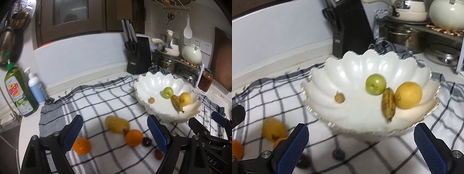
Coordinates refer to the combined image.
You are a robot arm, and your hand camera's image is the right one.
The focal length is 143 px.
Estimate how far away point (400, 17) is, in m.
0.499
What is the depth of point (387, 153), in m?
0.216
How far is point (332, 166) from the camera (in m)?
0.199
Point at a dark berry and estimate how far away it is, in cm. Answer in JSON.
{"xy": [339, 154], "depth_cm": 20.7}
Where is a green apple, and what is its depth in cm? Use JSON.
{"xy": [375, 83], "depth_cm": 31.3}
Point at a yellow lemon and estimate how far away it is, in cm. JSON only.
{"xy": [408, 95], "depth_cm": 26.4}
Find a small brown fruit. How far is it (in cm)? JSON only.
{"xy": [339, 97], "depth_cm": 31.0}
